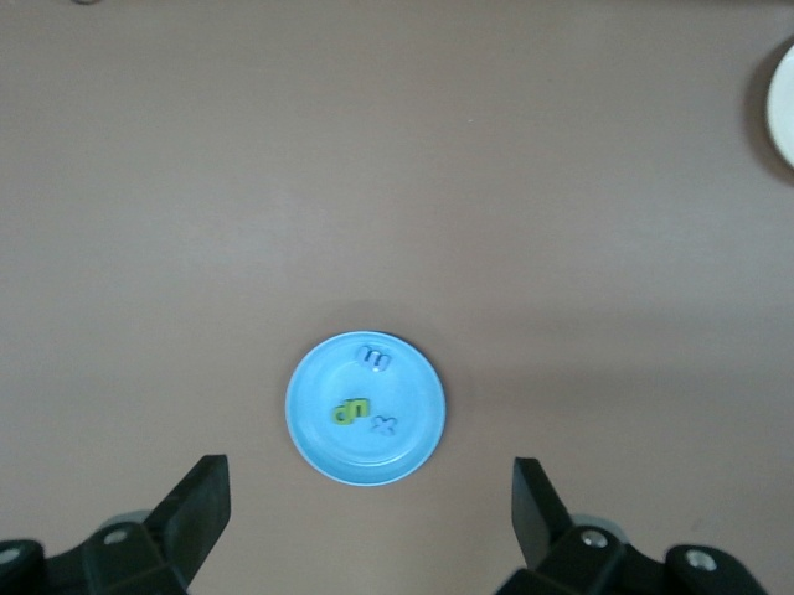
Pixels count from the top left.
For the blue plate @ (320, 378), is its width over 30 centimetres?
No.
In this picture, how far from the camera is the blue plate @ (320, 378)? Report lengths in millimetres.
Around 624 millimetres.
